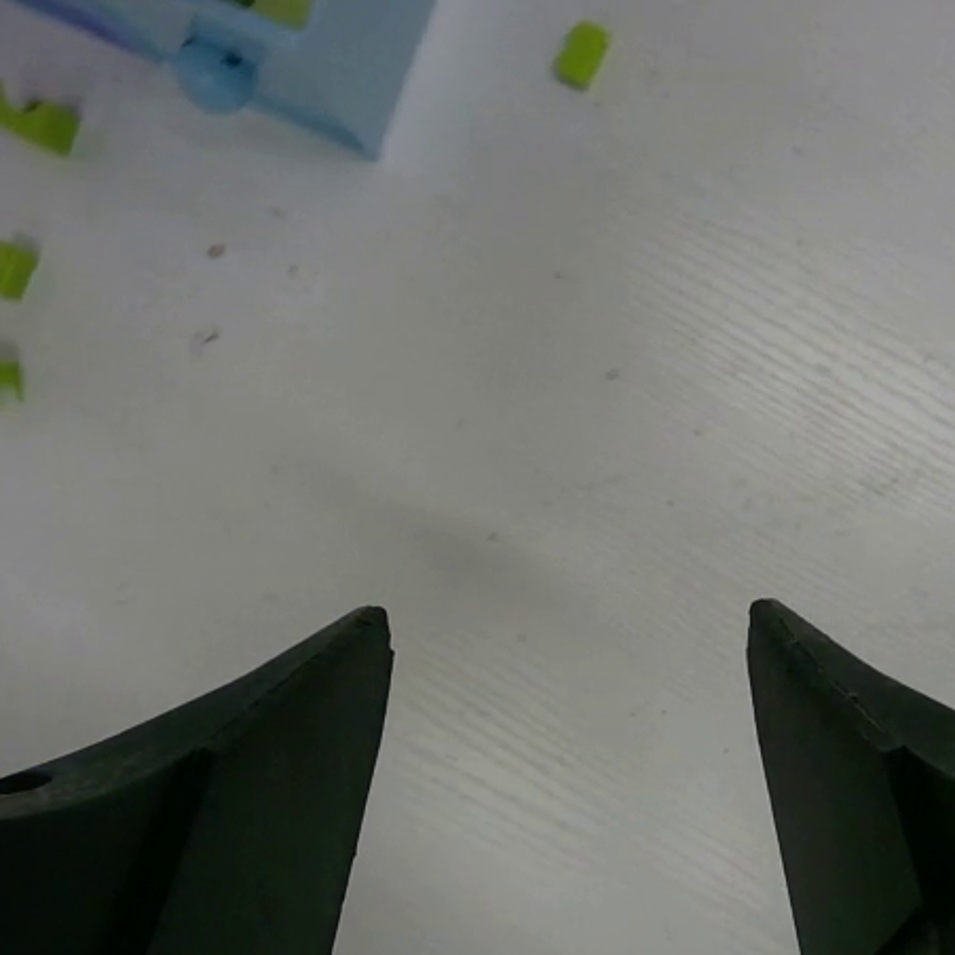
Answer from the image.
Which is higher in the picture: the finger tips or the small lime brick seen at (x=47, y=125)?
the small lime brick seen at (x=47, y=125)
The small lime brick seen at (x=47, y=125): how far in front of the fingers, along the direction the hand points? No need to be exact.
0.16 m
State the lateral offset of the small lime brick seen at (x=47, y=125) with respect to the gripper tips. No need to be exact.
0.16 m to the left
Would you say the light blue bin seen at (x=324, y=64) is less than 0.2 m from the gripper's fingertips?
yep
